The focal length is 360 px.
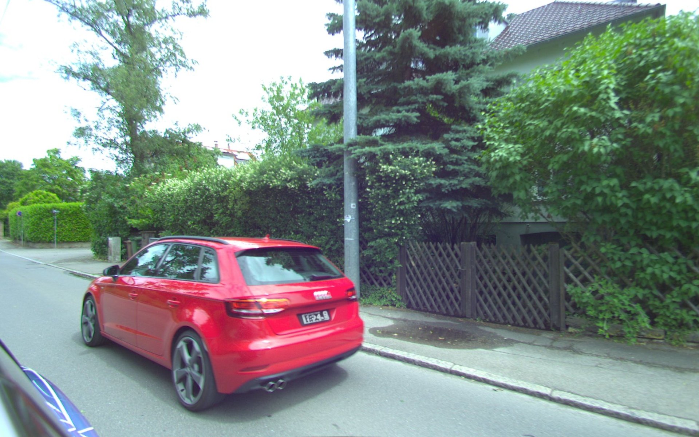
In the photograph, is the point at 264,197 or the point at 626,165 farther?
the point at 264,197

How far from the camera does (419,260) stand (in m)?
6.79

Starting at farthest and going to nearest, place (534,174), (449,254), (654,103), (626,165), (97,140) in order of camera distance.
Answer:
(97,140)
(449,254)
(534,174)
(626,165)
(654,103)

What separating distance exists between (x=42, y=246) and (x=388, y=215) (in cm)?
3136

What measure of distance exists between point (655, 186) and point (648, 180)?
117mm

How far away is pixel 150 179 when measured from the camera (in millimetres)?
15973

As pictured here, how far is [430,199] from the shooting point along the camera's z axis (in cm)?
672

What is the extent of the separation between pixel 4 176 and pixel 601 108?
259 feet

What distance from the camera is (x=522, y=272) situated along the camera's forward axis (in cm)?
546

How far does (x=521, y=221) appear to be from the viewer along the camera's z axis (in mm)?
12826

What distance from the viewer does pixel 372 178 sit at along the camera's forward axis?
22.7ft

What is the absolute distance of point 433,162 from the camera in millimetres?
6804

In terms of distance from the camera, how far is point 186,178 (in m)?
12.5

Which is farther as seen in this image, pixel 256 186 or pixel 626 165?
pixel 256 186

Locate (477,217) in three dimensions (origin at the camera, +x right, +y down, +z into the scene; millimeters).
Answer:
(4265, -4, 11654)

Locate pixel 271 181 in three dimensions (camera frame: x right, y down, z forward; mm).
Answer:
(-1733, -839, 8649)

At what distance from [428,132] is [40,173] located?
178 ft

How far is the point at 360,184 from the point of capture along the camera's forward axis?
289 inches

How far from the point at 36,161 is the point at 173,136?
138ft

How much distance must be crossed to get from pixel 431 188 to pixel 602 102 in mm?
2965

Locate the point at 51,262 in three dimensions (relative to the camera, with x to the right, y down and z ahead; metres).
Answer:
(-13.30, 1.97, 16.51)

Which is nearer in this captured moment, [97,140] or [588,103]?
[588,103]

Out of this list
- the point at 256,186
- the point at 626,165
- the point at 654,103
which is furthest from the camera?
the point at 256,186
